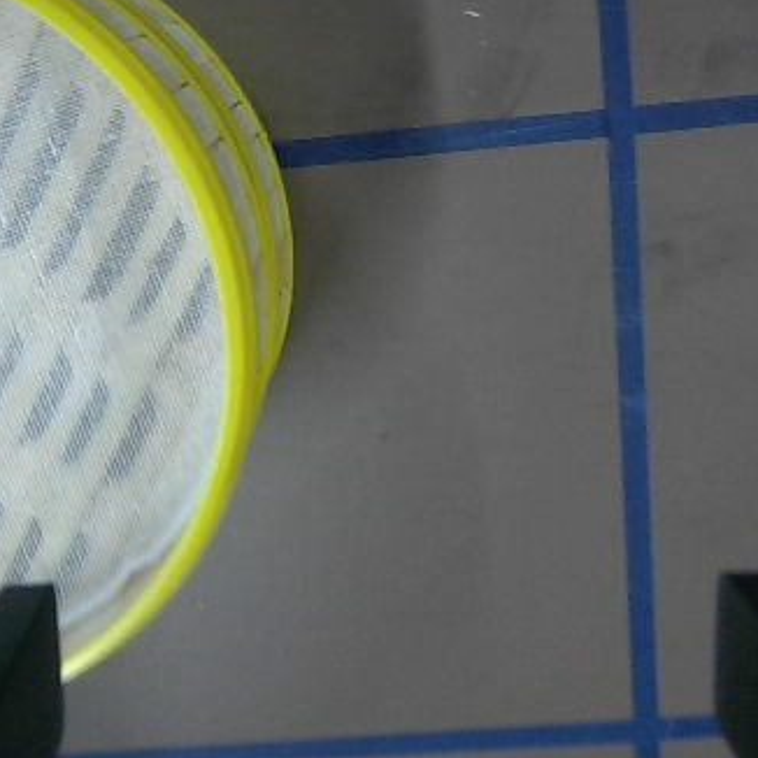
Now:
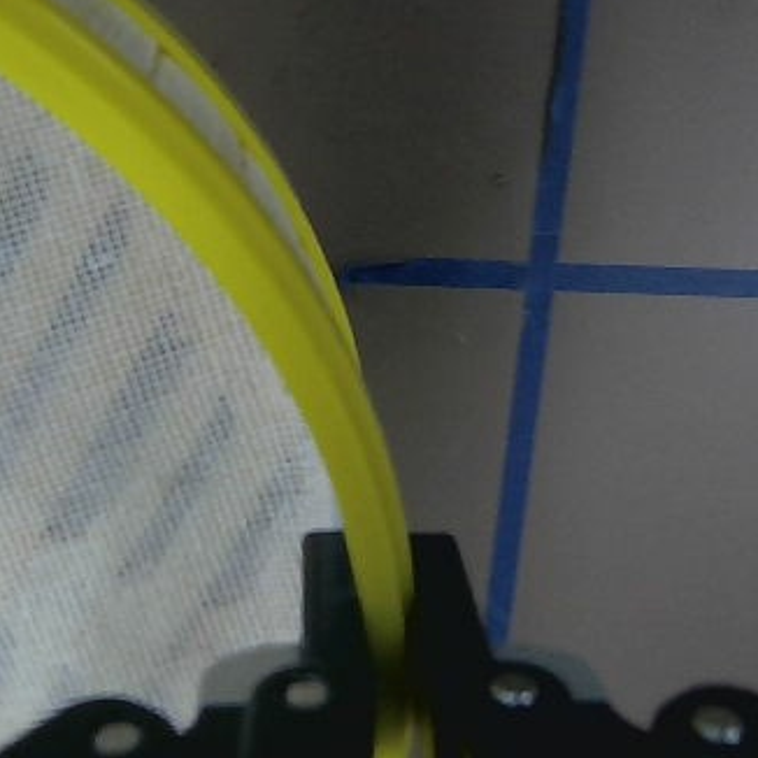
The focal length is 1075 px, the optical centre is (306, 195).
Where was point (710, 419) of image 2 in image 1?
out of view
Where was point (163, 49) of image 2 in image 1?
moved
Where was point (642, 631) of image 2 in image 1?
out of view
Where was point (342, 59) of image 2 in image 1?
out of view
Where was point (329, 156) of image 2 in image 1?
out of view
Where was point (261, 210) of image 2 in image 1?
moved
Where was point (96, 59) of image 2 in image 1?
moved
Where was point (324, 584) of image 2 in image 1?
on the gripper
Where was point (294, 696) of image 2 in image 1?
on the gripper
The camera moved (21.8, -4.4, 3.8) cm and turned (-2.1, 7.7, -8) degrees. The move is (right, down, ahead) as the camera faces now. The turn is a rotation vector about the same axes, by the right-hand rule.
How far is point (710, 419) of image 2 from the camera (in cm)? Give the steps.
Match in image 1: out of view, so can't triangulate
Depth: about 37.7 cm
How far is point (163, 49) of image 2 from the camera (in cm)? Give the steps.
Match in image 1: it moved, so can't triangulate
Depth: about 13.0 cm
